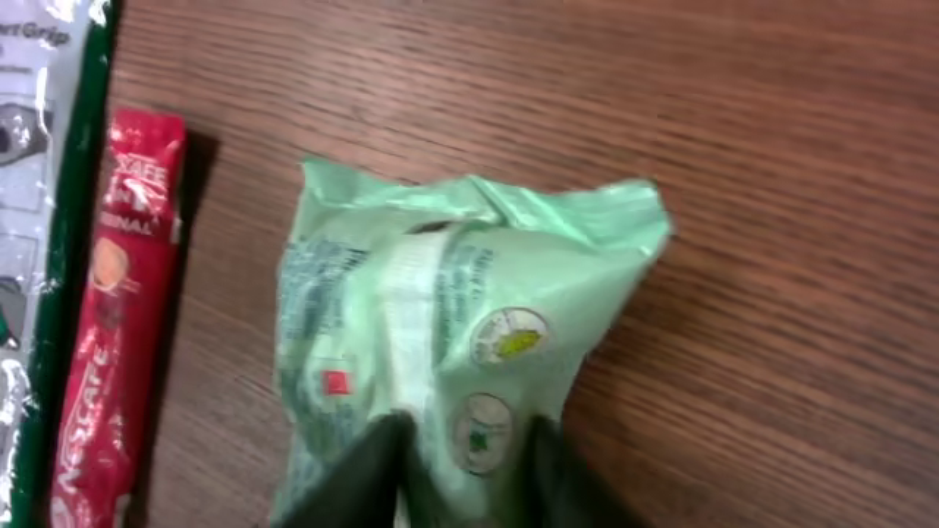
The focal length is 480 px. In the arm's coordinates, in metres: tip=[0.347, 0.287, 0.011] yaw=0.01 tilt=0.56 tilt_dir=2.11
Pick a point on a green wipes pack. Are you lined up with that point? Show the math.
Green wipes pack: pixel (458, 279)
Spot straight below the gripper: (463, 437)
Gap right in the image ≈ 0.004 m
Gap up in the image ≈ 0.032 m
Image right, in the arm's axes = (cos(yaw), sin(yaw)) = (cos(0.01), sin(0.01)) = (1.000, 0.010)
Image up, in the arm's axes = (-sin(yaw), cos(yaw)) = (-0.010, 1.000)
Move = gap right × image right + gap up × image up = 0.004 × (1.000, 0.010) + 0.032 × (-0.010, 1.000) = (0.004, 0.032) m
Goal = tip + move = (0.347, 0.287) + (0.004, 0.032) = (0.351, 0.319) m
Distance to move = √(0.004² + 0.032²) = 0.032 m
Lined up (within 0.02 m)? 0.032 ≥ 0.02, so no
